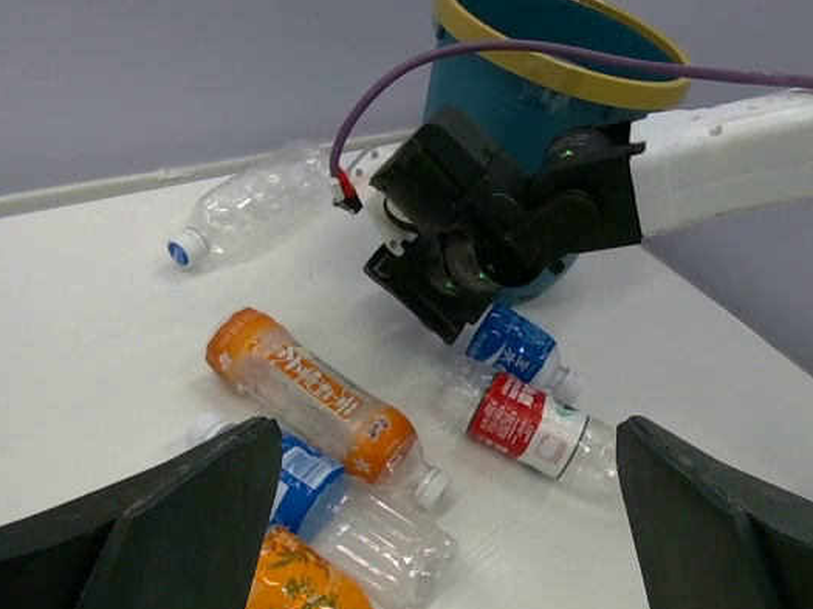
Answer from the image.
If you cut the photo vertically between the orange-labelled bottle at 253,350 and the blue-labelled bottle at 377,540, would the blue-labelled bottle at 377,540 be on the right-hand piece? yes
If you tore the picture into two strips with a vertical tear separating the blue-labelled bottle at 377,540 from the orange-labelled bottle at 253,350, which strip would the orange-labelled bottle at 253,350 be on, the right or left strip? left
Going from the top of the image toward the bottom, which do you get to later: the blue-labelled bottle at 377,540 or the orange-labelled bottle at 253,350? the blue-labelled bottle
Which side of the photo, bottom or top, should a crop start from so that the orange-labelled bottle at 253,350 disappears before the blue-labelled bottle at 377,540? top
